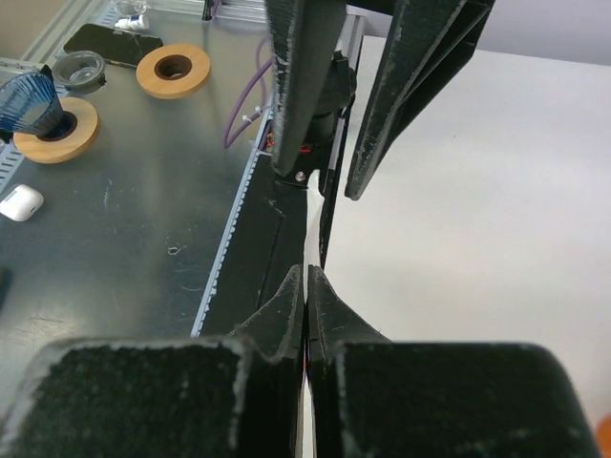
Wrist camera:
### Is the surface at (137, 322) out past 20cm from the camera? (yes/no)
Yes

### Report the depth value at the surface at (523, 70). In centimetres, please. Just the number.
65.5

### Tell me the distance from the viewpoint to the surface at (149, 42). In centimetres, please. Just the number.
66.4

### Estimate the distance from the camera to the surface at (249, 99). In centimetres, please. Just the number.
61.5

